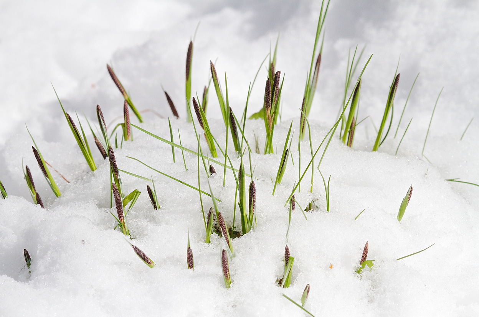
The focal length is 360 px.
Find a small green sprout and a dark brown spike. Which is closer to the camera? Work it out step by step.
Small green sprout: at (387, 114), depth ≈ 21.8 cm
Dark brown spike: at (118, 203), depth ≈ 16.1 cm
Compare the depths: 16.1 < 21.8
Closer: dark brown spike
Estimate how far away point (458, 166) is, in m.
0.234
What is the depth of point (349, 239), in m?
0.168
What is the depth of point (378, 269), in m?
0.164
